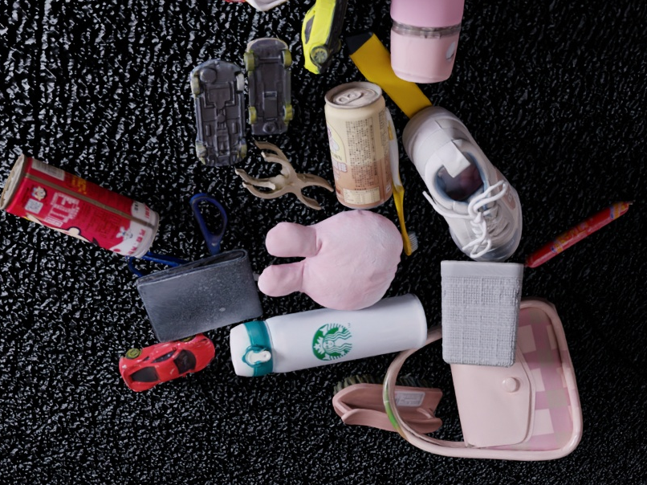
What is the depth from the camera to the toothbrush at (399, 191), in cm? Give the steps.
Opposite edges: (385, 109), (412, 253)
Physical size parallel to the image plane: about 15.8 cm
Apparent size = sqrt((412 - 385)^2 + (253 - 109)^2) = 147 px
Focal length: about 740 px
Depth = focal length * physical size / apparent size = 740 * 15.8 / 147 = 79.5 cm
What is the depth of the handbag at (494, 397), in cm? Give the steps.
Opposite edges: (383, 387), (577, 387)
Physical size parallel to the image plane: about 24.0 cm
Apparent size = 577 - 383 = 194 px
Depth = focal length * physical size / apparent size = 740 * 24.0 / 194 = 91.5 cm
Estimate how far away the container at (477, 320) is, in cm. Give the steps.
Opposite edges: (482, 262), (482, 366)
Physical size parallel to the image plane: about 11.9 cm
Apparent size = 366 - 262 = 104 px
Depth = focal length * physical size / apparent size = 740 * 11.9 / 104 = 84.7 cm
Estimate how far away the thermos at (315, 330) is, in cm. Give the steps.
Opposite edges: (230, 352), (426, 319)
Physical size parallel to the image plane: about 22.8 cm
Apparent size = sqrt((426 - 230)^2 + (352 - 319)^2) = 199 px
Depth = focal length * physical size / apparent size = 740 * 22.8 / 199 = 84.8 cm
